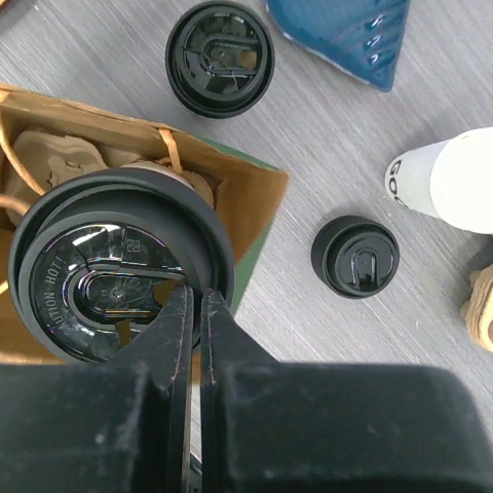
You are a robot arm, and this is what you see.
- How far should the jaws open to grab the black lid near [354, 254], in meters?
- roughly 0.091 meters
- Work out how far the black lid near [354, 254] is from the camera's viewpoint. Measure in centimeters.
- roughly 42.5 centimeters
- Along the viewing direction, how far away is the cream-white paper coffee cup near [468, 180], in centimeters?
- roughly 33.7 centimeters
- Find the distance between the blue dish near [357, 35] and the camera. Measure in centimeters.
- roughly 41.0 centimeters
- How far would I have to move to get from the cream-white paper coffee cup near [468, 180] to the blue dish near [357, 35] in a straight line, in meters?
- roughly 0.188 meters
